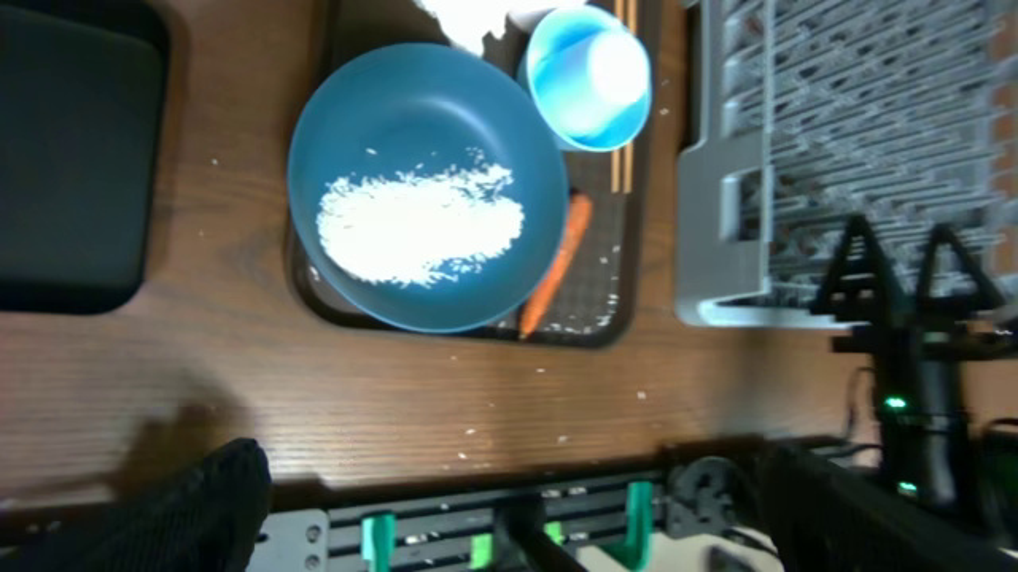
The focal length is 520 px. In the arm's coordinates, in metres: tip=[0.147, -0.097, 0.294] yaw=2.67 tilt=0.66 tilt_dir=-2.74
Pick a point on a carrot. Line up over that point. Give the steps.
Carrot: pixel (581, 205)
Going straight down, the gripper lands at: (321, 345)
Gap right in the image ≈ 0.199 m
Gap up in the image ≈ 0.112 m
Image right, in the arm's axes = (cos(yaw), sin(yaw)) = (cos(2.67), sin(2.67)) = (-0.891, 0.454)
Image up, in the arm's axes = (-sin(yaw), cos(yaw)) = (-0.454, -0.891)
Move = gap right * image right + gap up * image up = 0.199 * (-0.891, 0.454) + 0.112 * (-0.454, -0.891) = (-0.228, -0.009) m
Goal = tip + move = (0.147, -0.097) + (-0.228, -0.009) = (-0.081, -0.106) m
Length of the move = sqrt((-0.228)^2 + (-0.009)^2) = 0.228 m
Lined up to begin with (within 0.02 m)? 0.228 >= 0.02, so no
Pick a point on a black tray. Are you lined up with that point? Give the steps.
Black tray: pixel (589, 316)
Going straight down, the gripper lands at: (321, 345)
Gap right in the image ≈ 0.225 m
Gap up in the image ≈ 0.019 m
Image right, in the arm's axes = (cos(yaw), sin(yaw)) = (cos(2.67), sin(2.67)) = (-0.891, 0.454)
Image up, in the arm's axes = (-sin(yaw), cos(yaw)) = (-0.454, -0.891)
Move = gap right * image right + gap up * image up = 0.225 * (-0.891, 0.454) + 0.019 * (-0.454, -0.891) = (-0.209, 0.085) m
Goal = tip + move = (0.147, -0.097) + (-0.209, 0.085) = (-0.062, -0.012) m
Length of the move = sqrt((-0.209)^2 + 0.085^2) = 0.226 m
Lined up (within 0.02 m)? 0.226 >= 0.02, so no
